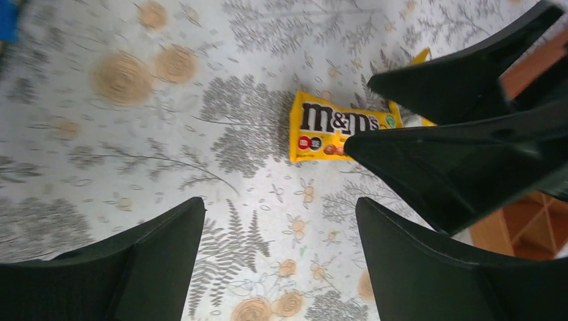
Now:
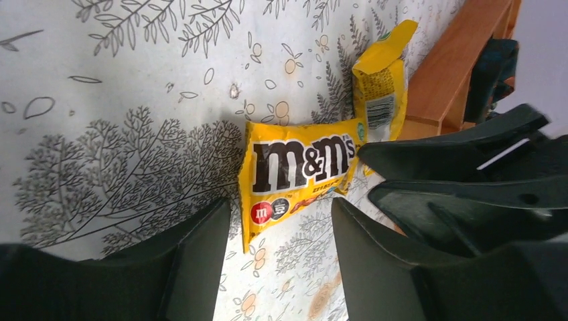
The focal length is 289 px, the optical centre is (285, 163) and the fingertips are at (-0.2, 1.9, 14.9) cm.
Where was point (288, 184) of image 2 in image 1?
[321, 128]
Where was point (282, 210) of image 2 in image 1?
[317, 145]
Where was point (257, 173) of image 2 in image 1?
[303, 119]
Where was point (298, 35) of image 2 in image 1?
[337, 56]
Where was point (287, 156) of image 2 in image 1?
[321, 112]
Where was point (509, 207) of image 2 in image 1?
[484, 146]
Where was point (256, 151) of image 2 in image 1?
[303, 107]
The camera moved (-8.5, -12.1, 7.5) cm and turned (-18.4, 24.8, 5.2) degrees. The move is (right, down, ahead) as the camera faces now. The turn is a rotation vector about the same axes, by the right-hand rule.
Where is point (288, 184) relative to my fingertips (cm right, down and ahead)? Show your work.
Same point in image 1: (321, 128)
Lens distortion: small
With the camera's turn undone = (321, 128) rotated by (18.4, -24.8, -5.2) degrees = (180, 23)
Parallax in y = 23 - 184 = -161 px
Pixels from centre = 23 - 163 = -140 px
Depth = (focal length × move down - pixels from centre × move ahead) / parallax = (289 × (-12.1) - (-140) × 7.5) / (-161) = (-3496.9 - (-1050)) / (-161) = -2446.9 / (-161) = 15.2 cm
Right of the camera = (x - centre x) × depth / focal length = (288 - 285) × 15.2 / 289 = 0.2 cm
Down from the camera = (y - centre y) × depth / focal length = (184 - 163) × 15.2 / 289 = 1.1 cm
Offset = (right, down, depth) - fingertips = (0.2, 1.1, 15.2) - (-0.2, 1.9, 14.9) = (0.4, -0.8, 0.3) cm
Between the fingers? maybe
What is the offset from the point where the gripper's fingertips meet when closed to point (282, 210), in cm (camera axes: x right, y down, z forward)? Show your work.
Same point in image 1: (317, 145)
Lens distortion: small
With the camera's turn undone = (317, 145) rotated by (18.4, -24.8, -5.2) degrees = (178, 44)
Parallax in y = 44 - 210 = -166 px
Pixels from centre = 44 - 163 = -119 px
Depth = (focal length × move down - pixels from centre × move ahead) / parallax = (289 × (-12.1) - (-119) × 7.5) / (-166) = (-3496.9 - (-892.5)) / (-166) = -2604.4 / (-166) = 15.7 cm
Right of the camera = (x - centre x) × depth / focal length = (282 - 285) × 15.7 / 289 = -0.2 cm
Down from the camera = (y - centre y) × depth / focal length = (210 - 163) × 15.7 / 289 = 2.6 cm
Offset = (right, down, depth) - fingertips = (-0.2, 2.6, 15.7) - (-0.2, 1.9, 14.9) = (0.0, 0.7, 0.8) cm
Between the fingers? maybe
